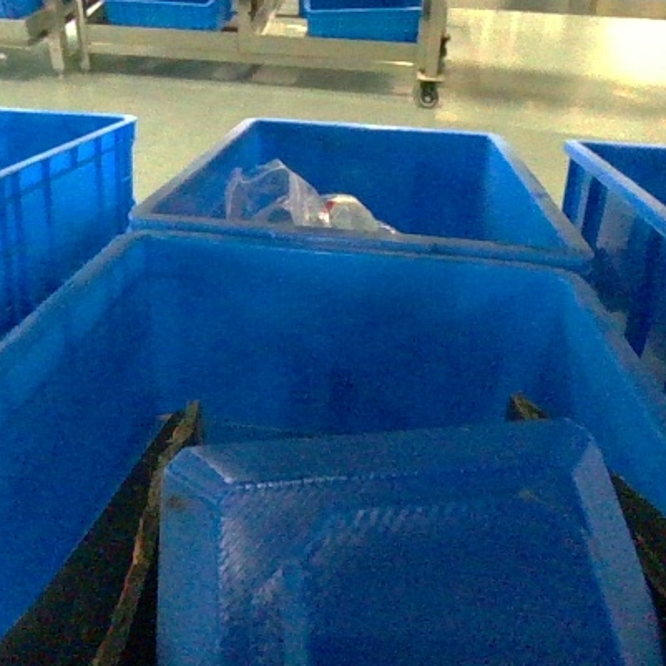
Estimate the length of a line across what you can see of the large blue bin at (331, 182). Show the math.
True size ≈ 34.3 cm
Endpoints: (186, 168), (553, 205)
Apparent size = √((553 - 186)² + (205 - 168)²) = 369 px
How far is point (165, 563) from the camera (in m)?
0.064
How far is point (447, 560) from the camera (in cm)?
6.1
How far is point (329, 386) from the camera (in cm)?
51.0
